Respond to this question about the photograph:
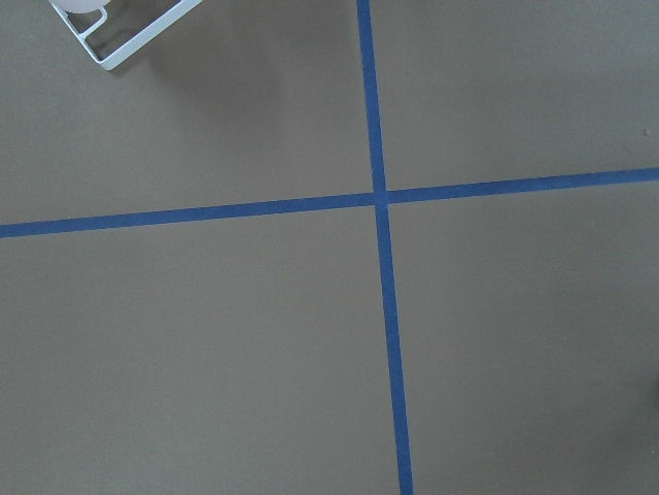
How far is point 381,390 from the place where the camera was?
1.193ft

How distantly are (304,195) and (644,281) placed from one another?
0.265 m

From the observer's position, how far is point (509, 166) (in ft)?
1.198

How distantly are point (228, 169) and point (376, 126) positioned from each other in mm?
119

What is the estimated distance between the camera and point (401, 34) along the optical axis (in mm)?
371

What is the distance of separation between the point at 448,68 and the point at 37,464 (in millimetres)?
442

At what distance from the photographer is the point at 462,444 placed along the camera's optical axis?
0.361m

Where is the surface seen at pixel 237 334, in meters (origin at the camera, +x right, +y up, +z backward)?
(-0.071, -0.065, -0.369)

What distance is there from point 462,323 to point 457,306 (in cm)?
1.3

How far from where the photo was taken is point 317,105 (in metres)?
0.371

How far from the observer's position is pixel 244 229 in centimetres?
37.0

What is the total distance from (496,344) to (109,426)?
0.995ft

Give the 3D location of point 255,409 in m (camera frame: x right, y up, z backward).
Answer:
(-0.057, -0.122, -0.367)

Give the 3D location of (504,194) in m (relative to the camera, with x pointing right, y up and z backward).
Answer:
(0.132, 0.042, -0.365)

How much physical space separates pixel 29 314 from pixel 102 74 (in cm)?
19.6

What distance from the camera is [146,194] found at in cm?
37.3

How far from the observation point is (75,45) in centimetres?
37.8

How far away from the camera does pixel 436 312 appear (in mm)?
364
